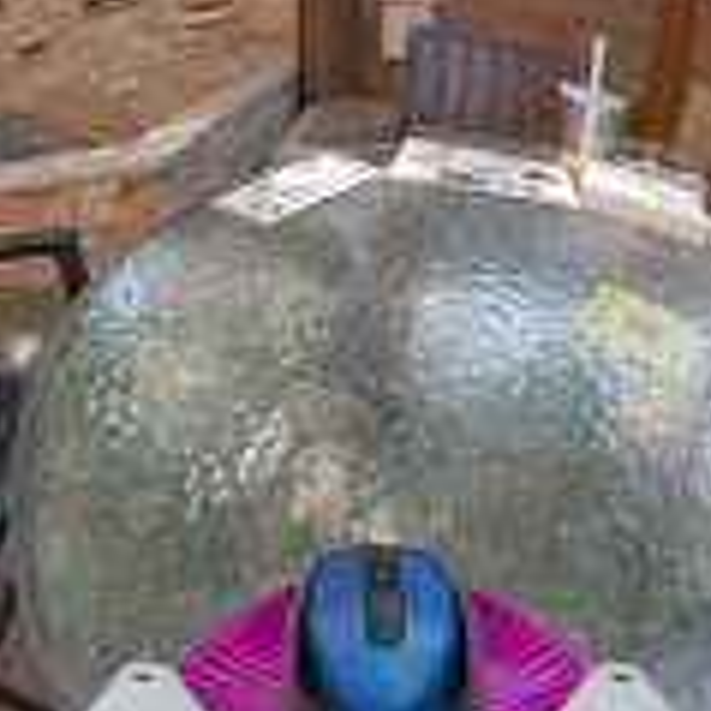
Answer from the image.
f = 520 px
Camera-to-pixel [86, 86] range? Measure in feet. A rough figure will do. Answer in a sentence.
The camera is 10 ft from pixel [86, 86].
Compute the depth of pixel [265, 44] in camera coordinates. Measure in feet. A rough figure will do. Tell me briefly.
Close to 9 ft.
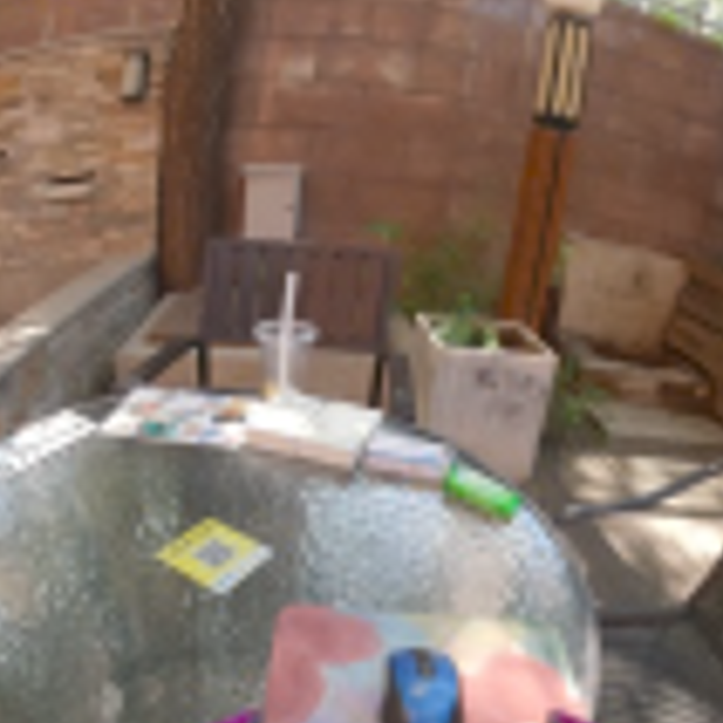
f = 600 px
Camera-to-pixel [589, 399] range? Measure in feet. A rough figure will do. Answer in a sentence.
The camera is 10 ft from pixel [589, 399].
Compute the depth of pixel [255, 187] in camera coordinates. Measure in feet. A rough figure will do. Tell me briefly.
Close to 11 ft.
